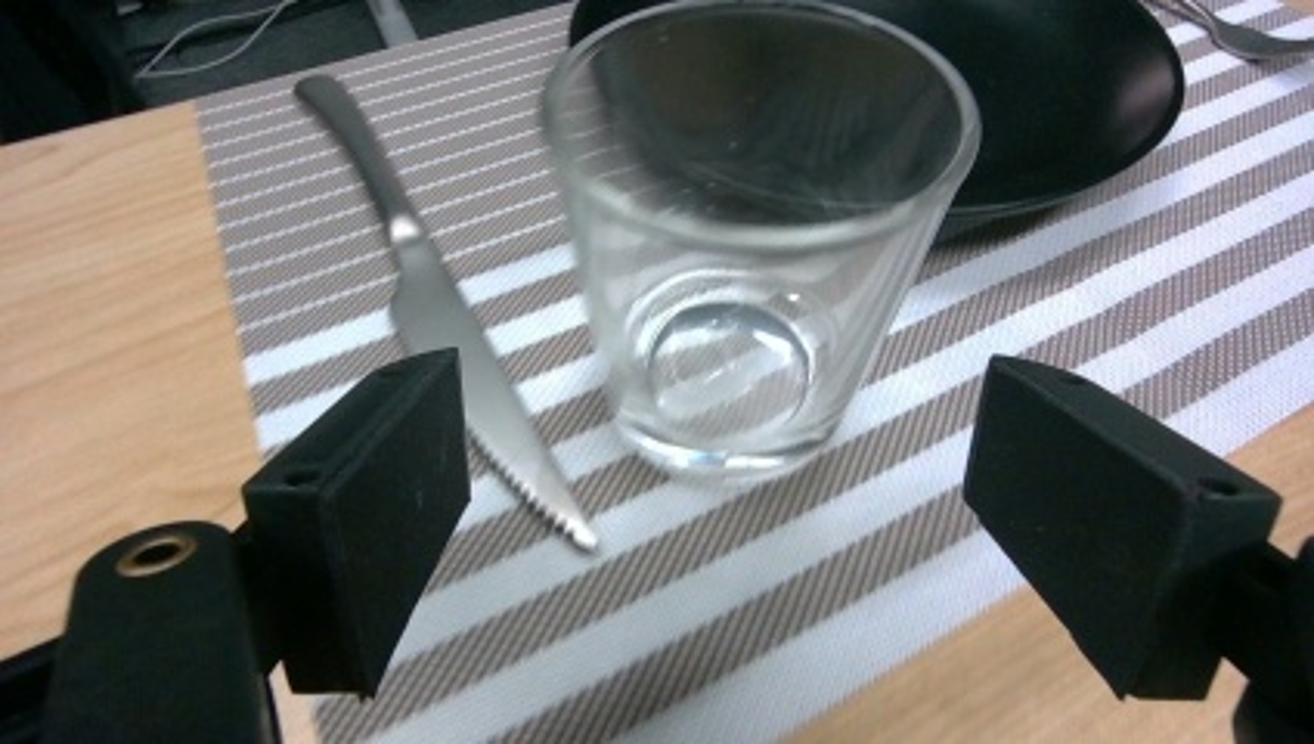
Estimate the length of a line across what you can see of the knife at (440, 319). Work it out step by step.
Physical size ≈ 2.0 cm
Opposite edges: (403, 340), (466, 305)
Size in pixels = √((466 - 403)² + (340 - 305)²) = 72 px
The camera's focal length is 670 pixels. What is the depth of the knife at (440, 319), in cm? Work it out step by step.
Depth = focal length · physical size / size in pixels = 670 · 2.0 / 72 = 18.6 cm
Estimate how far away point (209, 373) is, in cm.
18.9
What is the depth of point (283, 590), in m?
0.068
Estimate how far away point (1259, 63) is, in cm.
27.2
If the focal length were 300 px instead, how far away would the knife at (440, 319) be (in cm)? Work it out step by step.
Depth = focal length · physical size / size in pixels = 300 · 2.0 / 72 = 8.3 cm
